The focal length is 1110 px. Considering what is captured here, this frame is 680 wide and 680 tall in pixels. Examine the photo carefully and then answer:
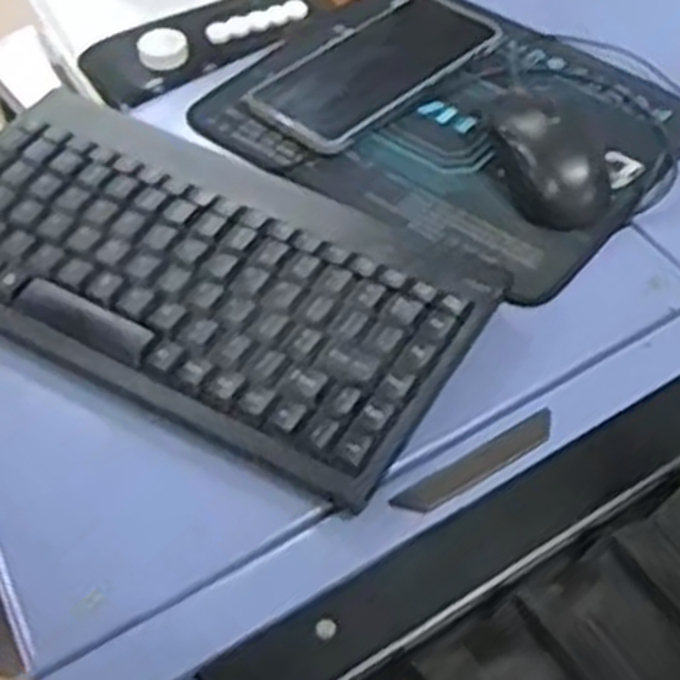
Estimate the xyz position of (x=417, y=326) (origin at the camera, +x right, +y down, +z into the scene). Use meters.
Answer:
(0.036, -0.007, 0.522)

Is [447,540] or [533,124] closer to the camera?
[447,540]

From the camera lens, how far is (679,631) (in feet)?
1.53

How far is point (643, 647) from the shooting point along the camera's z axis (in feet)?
1.52

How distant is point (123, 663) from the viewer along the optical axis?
0.46m

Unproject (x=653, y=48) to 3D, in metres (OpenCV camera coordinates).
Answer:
(0.215, -0.200, 0.733)

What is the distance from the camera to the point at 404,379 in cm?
50.7

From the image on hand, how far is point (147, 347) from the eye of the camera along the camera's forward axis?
1.736 feet

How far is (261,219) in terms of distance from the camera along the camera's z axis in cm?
57.0

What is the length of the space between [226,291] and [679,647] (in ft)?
0.86

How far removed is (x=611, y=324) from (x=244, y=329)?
183 millimetres

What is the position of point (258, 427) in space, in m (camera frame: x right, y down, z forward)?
(-0.035, 0.038, 0.501)

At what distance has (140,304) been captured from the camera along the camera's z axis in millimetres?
545

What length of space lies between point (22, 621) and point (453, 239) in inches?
10.82

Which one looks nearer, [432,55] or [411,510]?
[411,510]

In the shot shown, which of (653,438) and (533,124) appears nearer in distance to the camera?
(653,438)

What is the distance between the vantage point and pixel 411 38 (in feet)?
2.26

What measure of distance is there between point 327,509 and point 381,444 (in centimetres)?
3.6

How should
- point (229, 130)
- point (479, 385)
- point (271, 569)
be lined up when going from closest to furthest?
point (271, 569)
point (479, 385)
point (229, 130)

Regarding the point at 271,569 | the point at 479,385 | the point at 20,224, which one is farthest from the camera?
the point at 20,224

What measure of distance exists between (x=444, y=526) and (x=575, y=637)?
71mm

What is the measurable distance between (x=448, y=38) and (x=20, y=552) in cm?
39.6

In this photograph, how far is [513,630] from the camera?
46.5cm
